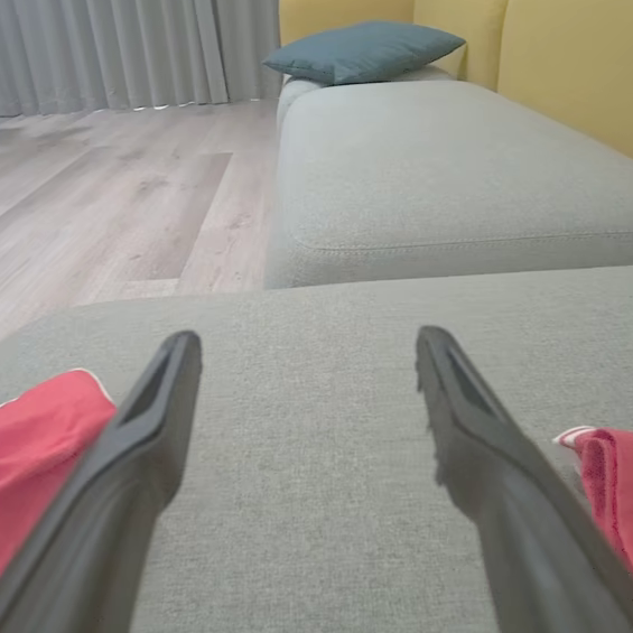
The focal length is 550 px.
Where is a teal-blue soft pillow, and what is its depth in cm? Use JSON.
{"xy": [372, 52], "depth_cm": 160.1}
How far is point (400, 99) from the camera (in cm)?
126.9
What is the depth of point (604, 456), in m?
0.215
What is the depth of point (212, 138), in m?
2.706
